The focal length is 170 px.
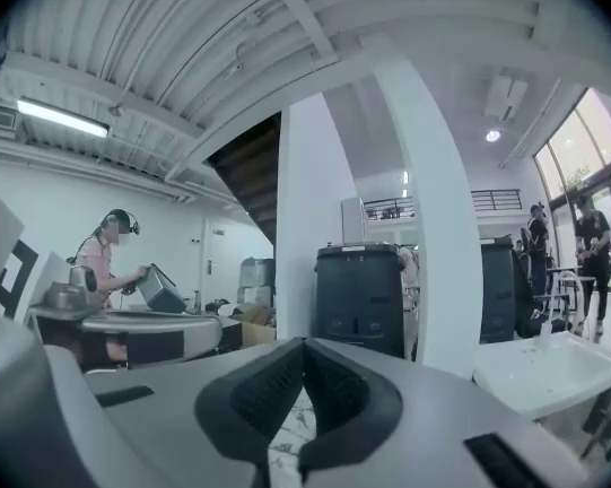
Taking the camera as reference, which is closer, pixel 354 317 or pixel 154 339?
pixel 154 339

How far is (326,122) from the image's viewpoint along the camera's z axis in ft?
7.538

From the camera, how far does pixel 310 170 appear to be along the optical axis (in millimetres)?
1536

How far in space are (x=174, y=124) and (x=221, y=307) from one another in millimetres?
2201

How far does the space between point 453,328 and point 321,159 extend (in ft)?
6.265

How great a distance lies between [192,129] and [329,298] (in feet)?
7.627

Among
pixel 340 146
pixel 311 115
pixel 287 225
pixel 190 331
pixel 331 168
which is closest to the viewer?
pixel 190 331

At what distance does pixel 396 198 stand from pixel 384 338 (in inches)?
231.22

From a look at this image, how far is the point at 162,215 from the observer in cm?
257.2

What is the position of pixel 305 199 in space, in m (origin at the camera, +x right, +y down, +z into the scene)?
(0.000, -0.368, 1.387)

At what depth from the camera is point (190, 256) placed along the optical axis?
2.979 meters

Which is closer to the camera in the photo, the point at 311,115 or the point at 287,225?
the point at 287,225

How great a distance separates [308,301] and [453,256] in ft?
3.325

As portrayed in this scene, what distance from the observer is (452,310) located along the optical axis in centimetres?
45.4

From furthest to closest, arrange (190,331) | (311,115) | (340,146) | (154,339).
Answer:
(340,146) → (311,115) → (190,331) → (154,339)

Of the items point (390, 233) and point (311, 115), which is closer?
point (311, 115)

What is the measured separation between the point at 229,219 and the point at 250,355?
4.209m

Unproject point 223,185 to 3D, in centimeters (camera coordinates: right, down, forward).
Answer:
(-148.3, -106.6, 285.0)

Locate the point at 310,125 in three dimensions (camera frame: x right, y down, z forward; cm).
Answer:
(5.0, -129.8, 168.4)

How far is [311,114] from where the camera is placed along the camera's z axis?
176.9cm

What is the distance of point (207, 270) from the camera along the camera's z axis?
322.9 cm

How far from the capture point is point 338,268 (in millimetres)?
1013

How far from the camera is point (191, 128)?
5.193ft
